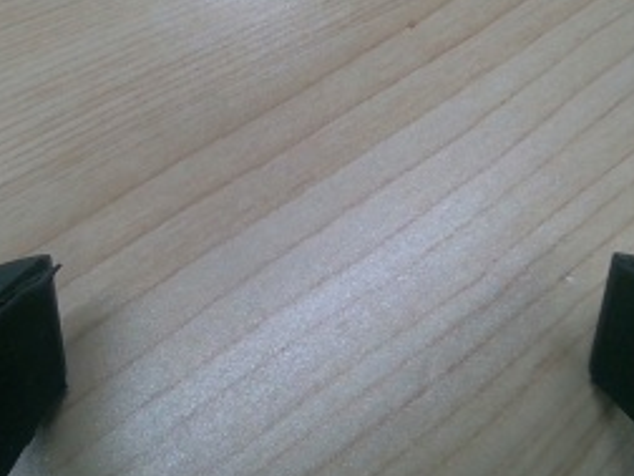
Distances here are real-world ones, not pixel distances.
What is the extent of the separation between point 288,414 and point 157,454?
23 mm

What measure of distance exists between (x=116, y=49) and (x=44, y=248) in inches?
2.11

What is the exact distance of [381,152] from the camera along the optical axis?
11.9cm

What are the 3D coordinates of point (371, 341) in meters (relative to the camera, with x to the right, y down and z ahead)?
(0.010, 0.019, 0.100)

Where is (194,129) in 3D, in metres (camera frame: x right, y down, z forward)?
(-0.027, -0.024, 0.118)

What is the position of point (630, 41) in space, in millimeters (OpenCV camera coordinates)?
(75, -47, 139)

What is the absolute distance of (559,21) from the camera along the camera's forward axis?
0.14 metres

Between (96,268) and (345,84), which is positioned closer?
(96,268)

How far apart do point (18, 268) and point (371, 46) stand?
0.10m

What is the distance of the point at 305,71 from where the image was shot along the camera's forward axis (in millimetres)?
128

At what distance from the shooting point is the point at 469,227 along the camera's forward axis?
0.366 feet

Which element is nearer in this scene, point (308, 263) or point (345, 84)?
point (308, 263)

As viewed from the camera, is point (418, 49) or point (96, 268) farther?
point (418, 49)

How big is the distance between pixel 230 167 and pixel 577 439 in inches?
3.20

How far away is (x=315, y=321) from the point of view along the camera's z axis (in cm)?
10.1

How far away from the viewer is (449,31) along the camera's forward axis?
137 millimetres

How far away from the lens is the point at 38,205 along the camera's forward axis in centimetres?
10.7

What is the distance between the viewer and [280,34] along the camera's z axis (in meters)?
0.13

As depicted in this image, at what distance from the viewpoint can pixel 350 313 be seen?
0.335 feet

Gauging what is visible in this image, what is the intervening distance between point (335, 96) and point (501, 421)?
75mm
